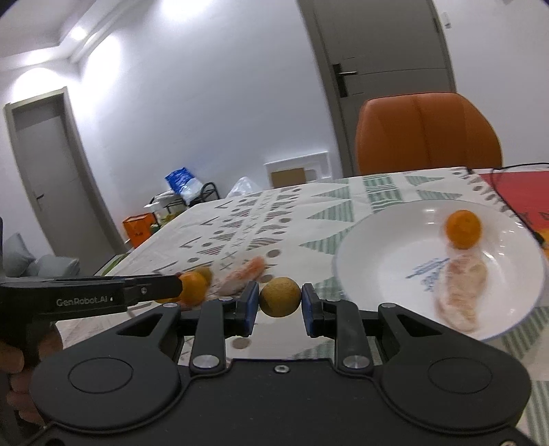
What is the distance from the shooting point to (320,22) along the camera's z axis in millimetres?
1236

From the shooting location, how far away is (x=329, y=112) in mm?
1536

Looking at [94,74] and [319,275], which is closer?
[319,275]

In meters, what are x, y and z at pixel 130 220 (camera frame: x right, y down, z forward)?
(-1.587, -0.061, 2.343)

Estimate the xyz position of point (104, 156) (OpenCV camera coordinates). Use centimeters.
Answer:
(-189.7, -74.4, 218.3)

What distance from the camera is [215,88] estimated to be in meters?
1.624

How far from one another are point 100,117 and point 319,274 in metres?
2.797

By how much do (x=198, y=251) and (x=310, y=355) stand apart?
0.266m

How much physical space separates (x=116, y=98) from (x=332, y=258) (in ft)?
8.389

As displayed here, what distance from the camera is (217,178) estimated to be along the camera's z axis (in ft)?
6.513

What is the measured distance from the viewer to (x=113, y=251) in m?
2.482

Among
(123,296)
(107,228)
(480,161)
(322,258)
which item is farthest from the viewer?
(107,228)

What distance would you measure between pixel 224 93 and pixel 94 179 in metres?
1.744

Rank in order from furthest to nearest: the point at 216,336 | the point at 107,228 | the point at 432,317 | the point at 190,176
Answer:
the point at 107,228
the point at 190,176
the point at 432,317
the point at 216,336

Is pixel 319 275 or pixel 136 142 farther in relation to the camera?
pixel 136 142

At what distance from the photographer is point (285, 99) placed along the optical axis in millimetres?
1562

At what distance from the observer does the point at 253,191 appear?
1735 millimetres

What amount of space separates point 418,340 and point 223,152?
6.432 ft

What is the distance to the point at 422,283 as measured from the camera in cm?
21.0

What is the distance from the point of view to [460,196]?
0.326 m

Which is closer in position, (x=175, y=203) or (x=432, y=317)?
(x=432, y=317)

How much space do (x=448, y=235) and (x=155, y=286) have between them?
0.273 metres

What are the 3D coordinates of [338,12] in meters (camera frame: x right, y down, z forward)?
(0.357, -1.358, 1.170)
